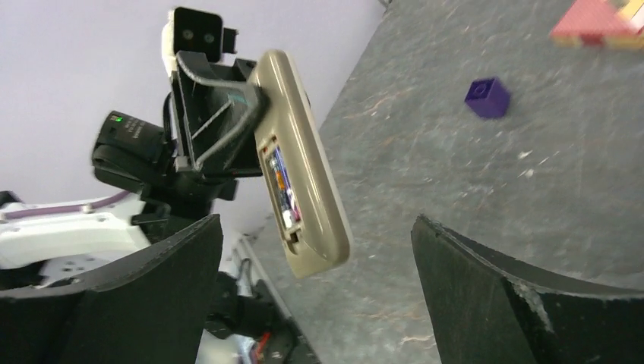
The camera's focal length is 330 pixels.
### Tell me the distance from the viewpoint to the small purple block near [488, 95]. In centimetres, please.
37.2 cm

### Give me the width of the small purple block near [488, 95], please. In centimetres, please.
4.9 cm

